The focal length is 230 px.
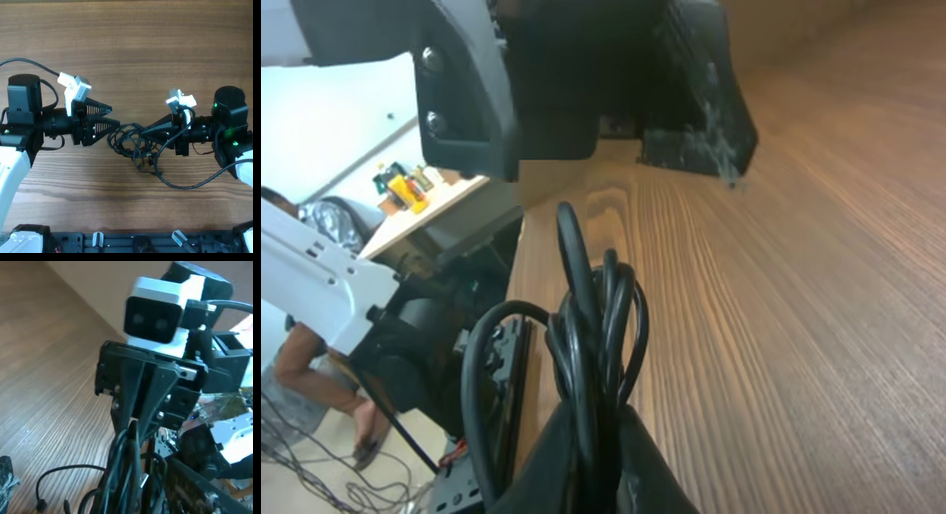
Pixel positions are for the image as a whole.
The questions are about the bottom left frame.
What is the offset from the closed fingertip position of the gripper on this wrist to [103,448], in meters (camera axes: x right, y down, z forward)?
(-0.032, 0.090, 0.363)

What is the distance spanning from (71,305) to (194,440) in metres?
0.581

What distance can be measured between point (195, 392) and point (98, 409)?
1.067 feet

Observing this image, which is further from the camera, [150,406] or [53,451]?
[53,451]

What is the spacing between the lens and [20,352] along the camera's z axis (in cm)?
44.1

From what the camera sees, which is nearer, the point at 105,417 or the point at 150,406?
the point at 150,406

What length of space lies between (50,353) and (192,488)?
49.4 centimetres

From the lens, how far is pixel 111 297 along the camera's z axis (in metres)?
0.877

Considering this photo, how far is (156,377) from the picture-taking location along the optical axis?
18.8 cm

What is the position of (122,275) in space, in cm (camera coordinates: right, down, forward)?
(-1.6, -40.9, 83.6)

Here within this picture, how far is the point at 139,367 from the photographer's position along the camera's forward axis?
0.192 metres

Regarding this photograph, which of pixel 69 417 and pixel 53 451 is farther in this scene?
pixel 69 417

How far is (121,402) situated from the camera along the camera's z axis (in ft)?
0.590

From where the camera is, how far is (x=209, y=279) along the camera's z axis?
0.229 meters

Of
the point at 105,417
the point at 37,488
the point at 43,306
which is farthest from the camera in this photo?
the point at 43,306

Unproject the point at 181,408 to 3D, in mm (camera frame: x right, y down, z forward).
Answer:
(51, 21, 230)

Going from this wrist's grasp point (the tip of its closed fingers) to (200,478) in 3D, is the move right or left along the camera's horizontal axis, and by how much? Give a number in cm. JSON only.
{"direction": "right", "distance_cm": 3.9}

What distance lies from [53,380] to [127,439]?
1.145 feet

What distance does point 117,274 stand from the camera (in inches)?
32.95

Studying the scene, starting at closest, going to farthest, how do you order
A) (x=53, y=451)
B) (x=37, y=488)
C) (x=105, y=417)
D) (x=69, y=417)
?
(x=37, y=488)
(x=53, y=451)
(x=69, y=417)
(x=105, y=417)

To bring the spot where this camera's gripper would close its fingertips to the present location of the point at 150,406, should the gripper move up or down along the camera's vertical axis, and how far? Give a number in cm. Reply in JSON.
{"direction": "up", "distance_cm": 1.9}

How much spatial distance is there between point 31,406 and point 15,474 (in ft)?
0.414

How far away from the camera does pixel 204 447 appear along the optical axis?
42.6cm

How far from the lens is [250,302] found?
77.5 cm

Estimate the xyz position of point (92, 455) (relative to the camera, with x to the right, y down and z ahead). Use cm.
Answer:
(-6.5, 12.7, 42.3)

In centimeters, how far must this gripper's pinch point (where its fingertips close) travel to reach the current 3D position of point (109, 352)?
13.1

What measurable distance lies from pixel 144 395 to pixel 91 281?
31.84 inches
